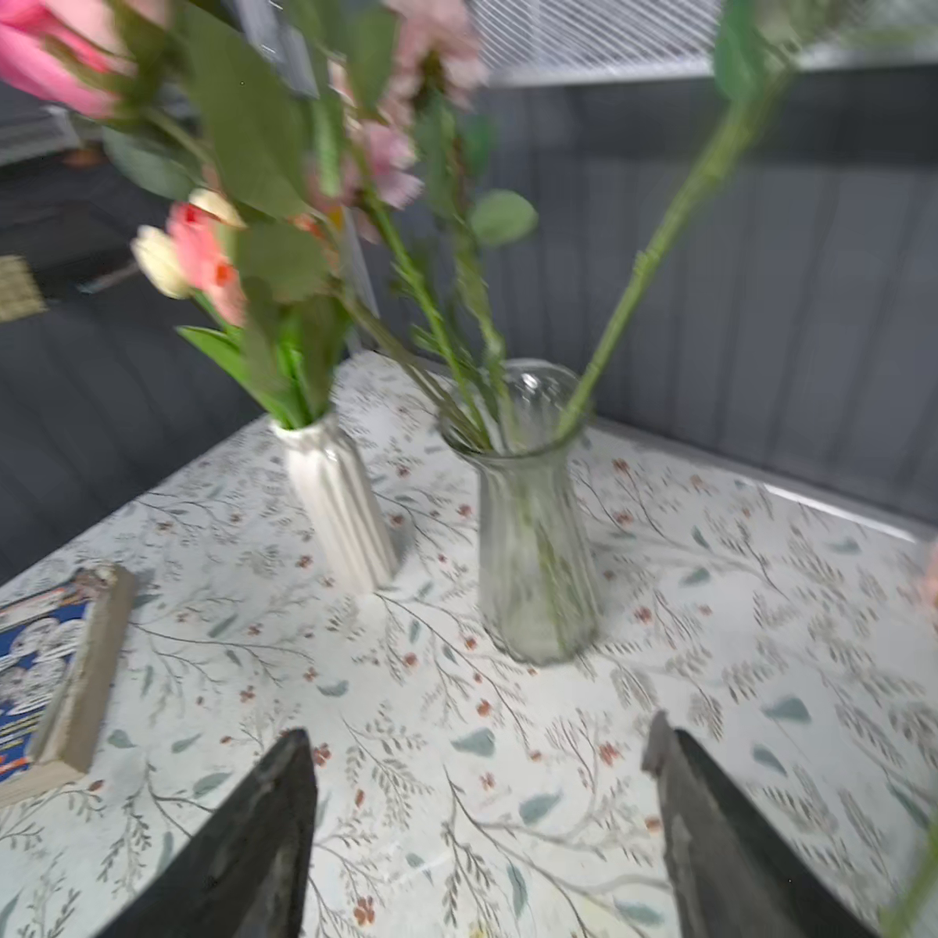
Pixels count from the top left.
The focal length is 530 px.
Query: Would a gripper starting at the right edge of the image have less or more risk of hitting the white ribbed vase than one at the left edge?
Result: less
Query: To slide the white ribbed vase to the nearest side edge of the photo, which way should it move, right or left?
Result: left
